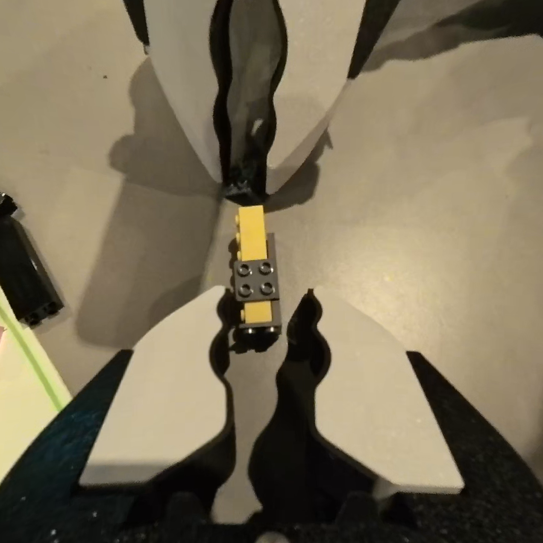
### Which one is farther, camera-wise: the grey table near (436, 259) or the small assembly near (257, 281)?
the grey table

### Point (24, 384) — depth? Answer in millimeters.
133 millimeters

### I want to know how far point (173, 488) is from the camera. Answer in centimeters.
6.0 centimeters

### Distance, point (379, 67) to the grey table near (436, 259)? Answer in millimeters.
111 millimeters

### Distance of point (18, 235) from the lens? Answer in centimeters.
15.1 centimeters

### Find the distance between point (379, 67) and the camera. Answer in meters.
0.197 meters

